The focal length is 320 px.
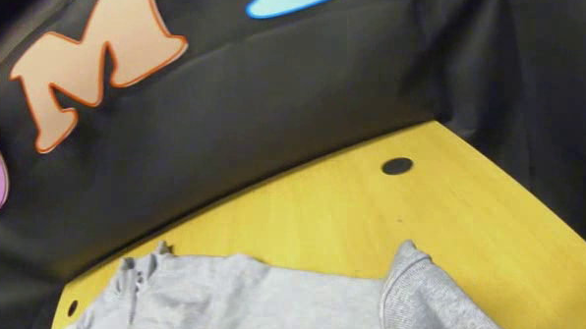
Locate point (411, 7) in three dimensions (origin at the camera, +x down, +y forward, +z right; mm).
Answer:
(-411, 593, 209)

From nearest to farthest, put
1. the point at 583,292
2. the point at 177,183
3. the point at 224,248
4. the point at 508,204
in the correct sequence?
the point at 583,292 → the point at 508,204 → the point at 224,248 → the point at 177,183

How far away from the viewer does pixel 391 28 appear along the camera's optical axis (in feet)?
1.980

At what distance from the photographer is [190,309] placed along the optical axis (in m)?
0.401

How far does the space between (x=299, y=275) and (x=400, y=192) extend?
0.729ft

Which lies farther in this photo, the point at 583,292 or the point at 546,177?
the point at 546,177

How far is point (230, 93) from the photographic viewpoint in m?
0.605

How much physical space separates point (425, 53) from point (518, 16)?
34.5cm

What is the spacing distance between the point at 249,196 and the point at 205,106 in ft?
0.748

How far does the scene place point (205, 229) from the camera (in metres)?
0.610

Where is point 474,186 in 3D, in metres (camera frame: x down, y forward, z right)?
(0.030, 0.431, 0.278)

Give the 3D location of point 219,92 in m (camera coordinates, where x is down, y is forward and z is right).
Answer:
(-0.162, 0.601, -0.152)

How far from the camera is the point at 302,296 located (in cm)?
35.2

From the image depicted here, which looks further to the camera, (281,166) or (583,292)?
(281,166)

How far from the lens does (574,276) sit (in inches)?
8.57

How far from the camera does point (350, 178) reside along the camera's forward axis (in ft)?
1.880

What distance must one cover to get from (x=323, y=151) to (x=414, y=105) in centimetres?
24.0

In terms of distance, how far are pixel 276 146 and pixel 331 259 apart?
0.322 metres

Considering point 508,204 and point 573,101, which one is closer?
point 508,204

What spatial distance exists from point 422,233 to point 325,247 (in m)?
0.137

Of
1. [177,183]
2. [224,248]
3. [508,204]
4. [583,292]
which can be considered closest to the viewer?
[583,292]

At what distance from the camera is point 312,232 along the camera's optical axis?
1.534 feet

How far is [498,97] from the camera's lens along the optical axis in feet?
2.405
